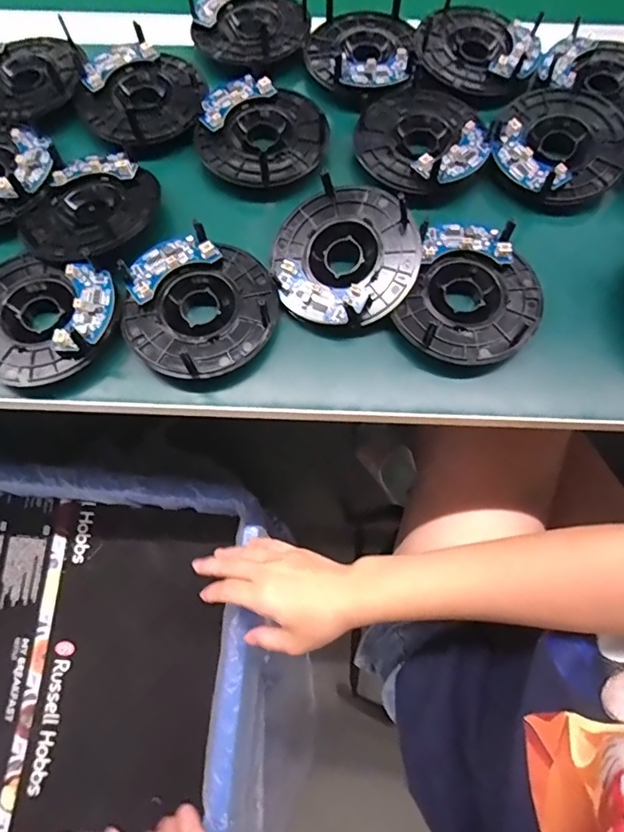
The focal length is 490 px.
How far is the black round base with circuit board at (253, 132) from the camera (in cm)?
37.6
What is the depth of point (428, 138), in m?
0.36
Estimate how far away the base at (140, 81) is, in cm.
39.3
